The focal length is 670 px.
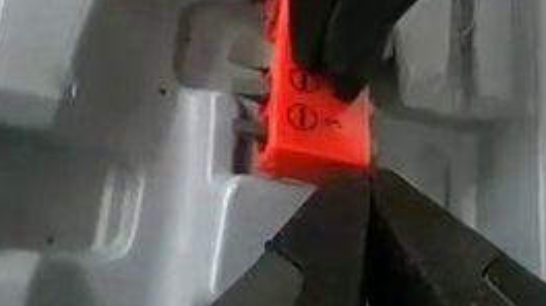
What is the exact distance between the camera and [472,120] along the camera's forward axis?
0.141m

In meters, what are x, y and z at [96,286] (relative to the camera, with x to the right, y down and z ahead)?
(-0.028, 0.021, 0.111)

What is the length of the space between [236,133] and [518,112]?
0.217ft

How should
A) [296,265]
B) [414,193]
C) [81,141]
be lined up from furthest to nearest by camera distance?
[81,141], [414,193], [296,265]

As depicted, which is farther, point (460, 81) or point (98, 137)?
point (460, 81)

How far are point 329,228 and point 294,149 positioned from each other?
0.036m

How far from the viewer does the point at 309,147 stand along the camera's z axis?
115 mm

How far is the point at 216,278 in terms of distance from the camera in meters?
0.113

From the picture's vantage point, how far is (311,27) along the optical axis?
11.2 cm

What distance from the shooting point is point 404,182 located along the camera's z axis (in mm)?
96

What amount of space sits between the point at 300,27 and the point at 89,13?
0.035m

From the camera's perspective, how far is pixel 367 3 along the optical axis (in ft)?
0.337

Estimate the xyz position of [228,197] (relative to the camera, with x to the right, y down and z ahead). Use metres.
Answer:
(-0.007, 0.007, 0.116)

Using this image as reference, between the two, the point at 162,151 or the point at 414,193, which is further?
the point at 162,151

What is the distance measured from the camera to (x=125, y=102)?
117 millimetres

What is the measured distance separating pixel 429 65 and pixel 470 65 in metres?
0.015

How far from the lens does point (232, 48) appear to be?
12.6 cm
